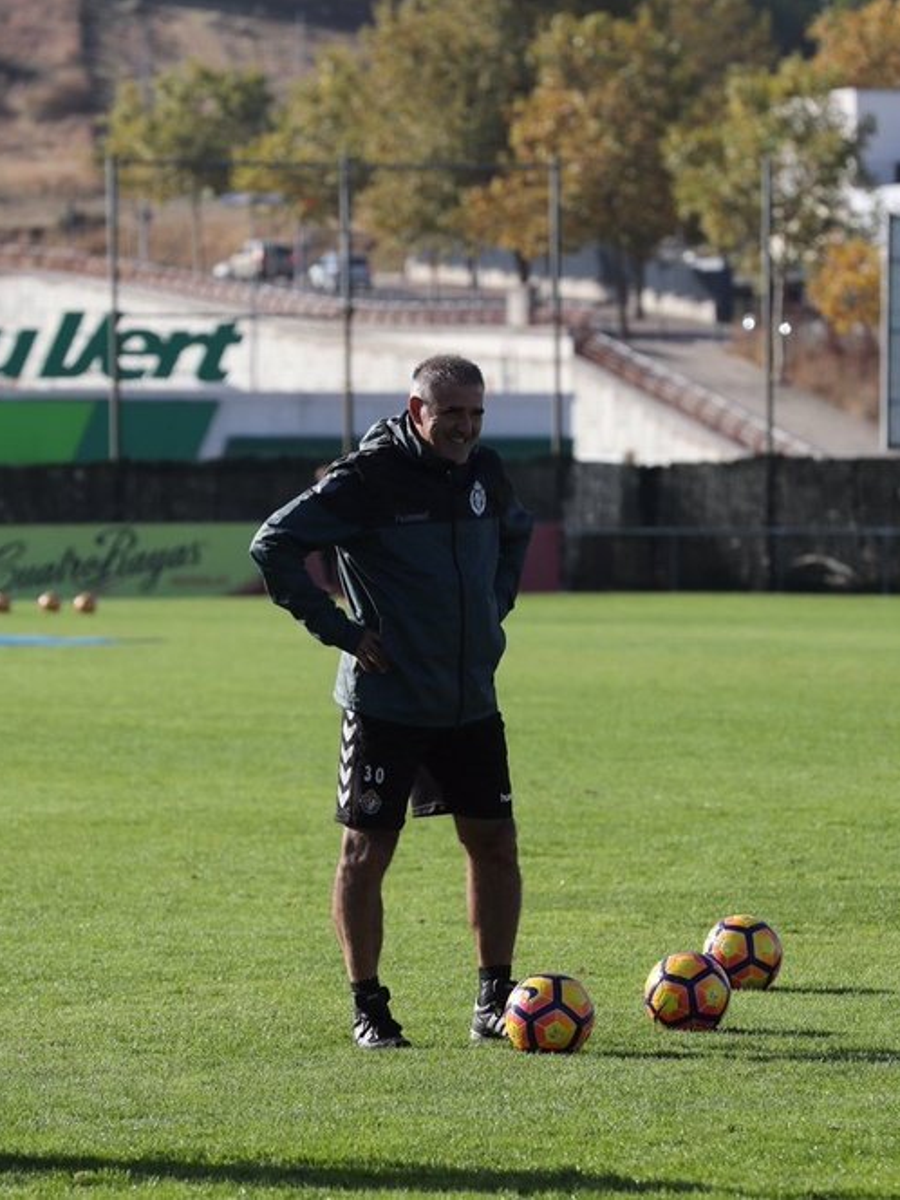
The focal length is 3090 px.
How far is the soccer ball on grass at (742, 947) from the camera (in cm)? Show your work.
Edge pixels: (702, 951), (784, 951)
Real span ≈ 30.5 cm
Span in pixels = 784 - 702 = 82 px
Distance from the camera = focal length * real span / span in pixels = 3090 * 30.5 / 82 = 1149.3 cm
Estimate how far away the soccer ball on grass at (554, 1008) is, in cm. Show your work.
Edge pixels: (503, 1014), (594, 1014)
Real span ≈ 29.4 cm
Span in pixels = 594 - 503 = 91 px
Distance from the camera = focal length * real span / span in pixels = 3090 * 29.4 / 91 = 998.3 cm
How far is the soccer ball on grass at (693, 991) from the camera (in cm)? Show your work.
Edge pixels: (642, 991), (732, 991)
Real span ≈ 30.3 cm
Span in pixels = 732 - 642 = 90 px
Distance from the camera = focal length * real span / span in pixels = 3090 * 30.3 / 90 = 1040.3 cm
